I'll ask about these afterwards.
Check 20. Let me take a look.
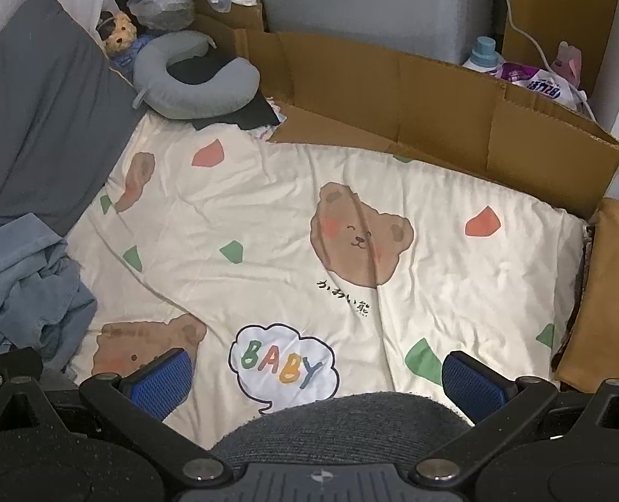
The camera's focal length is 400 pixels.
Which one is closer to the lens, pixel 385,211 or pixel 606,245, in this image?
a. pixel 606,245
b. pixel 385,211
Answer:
a. pixel 606,245
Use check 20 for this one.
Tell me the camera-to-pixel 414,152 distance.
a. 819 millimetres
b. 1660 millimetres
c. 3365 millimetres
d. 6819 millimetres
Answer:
a. 819 millimetres
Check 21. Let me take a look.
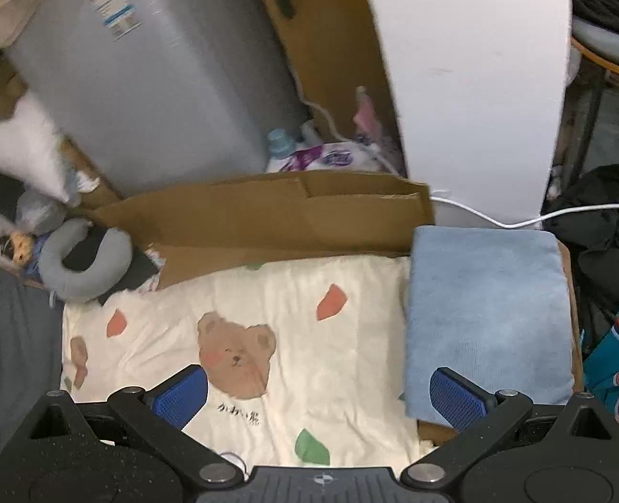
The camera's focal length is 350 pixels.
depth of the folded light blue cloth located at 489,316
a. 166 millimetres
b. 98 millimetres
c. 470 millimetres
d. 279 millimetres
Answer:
c. 470 millimetres
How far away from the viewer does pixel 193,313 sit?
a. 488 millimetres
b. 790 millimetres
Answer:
b. 790 millimetres
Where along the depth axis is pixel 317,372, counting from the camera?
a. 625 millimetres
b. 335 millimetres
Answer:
a. 625 millimetres
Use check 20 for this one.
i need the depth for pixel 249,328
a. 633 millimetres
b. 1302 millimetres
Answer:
a. 633 millimetres
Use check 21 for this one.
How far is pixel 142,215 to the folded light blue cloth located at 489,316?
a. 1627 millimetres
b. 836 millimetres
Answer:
b. 836 millimetres
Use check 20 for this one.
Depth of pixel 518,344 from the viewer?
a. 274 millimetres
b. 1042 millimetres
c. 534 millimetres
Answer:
c. 534 millimetres
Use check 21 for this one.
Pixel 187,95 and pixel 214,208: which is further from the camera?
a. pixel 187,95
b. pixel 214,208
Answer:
b. pixel 214,208
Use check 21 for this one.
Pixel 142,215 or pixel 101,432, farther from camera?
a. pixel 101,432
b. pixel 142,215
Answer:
b. pixel 142,215
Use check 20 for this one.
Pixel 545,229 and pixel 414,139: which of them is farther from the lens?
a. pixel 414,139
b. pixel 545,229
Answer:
a. pixel 414,139
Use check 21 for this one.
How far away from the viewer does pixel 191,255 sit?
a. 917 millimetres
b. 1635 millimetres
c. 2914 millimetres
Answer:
a. 917 millimetres
